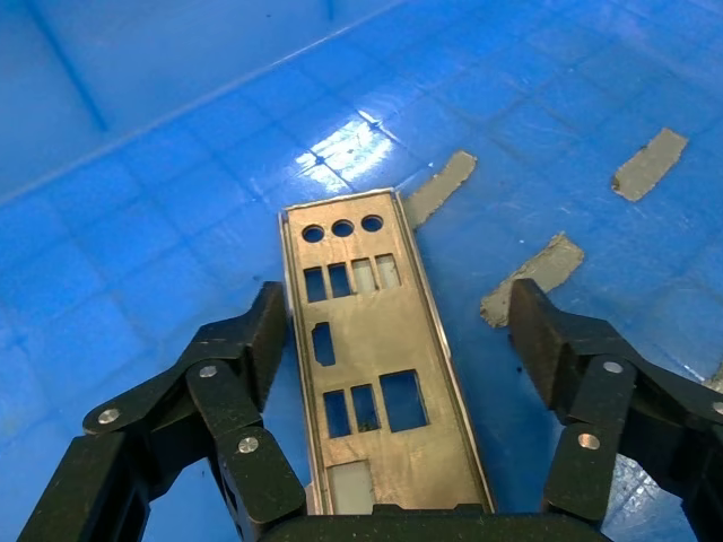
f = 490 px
> Quick one: depth of the plate located at (382, 338)?
Around 15.8 centimeters.
> Of pixel (697, 454) and pixel (694, 281), which lies nearer to the camera?
Pixel (697, 454).
> Need depth of pixel (665, 242) from the camera.
Around 17.0 centimeters.
> What is the Euclidean distance between pixel (592, 342) and pixel (694, 281)?
Around 7.1 centimeters.
> Camera distance of pixel (706, 45)?
Around 22.3 centimeters.
> How far is pixel (592, 342) from where the picture was taken?
Around 11.7 centimeters.
> Pixel (180, 416) — depth?
Around 10.3 centimeters.
